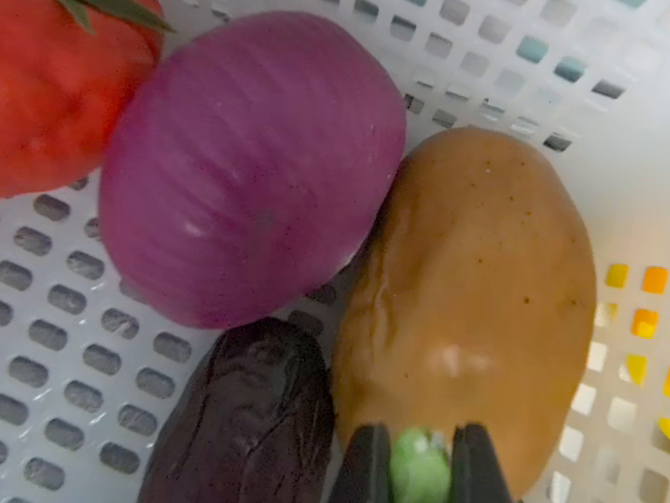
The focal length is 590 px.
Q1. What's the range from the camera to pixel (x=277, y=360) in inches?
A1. 6

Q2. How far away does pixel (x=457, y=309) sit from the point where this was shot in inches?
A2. 5

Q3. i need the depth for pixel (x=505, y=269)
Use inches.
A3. 5

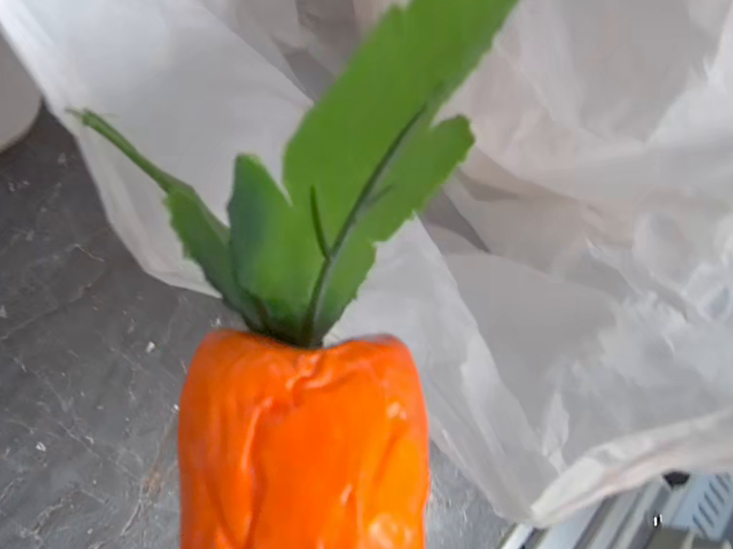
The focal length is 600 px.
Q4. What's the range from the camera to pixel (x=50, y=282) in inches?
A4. 12

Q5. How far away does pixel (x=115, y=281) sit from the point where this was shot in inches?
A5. 13

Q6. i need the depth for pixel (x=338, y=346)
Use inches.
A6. 3

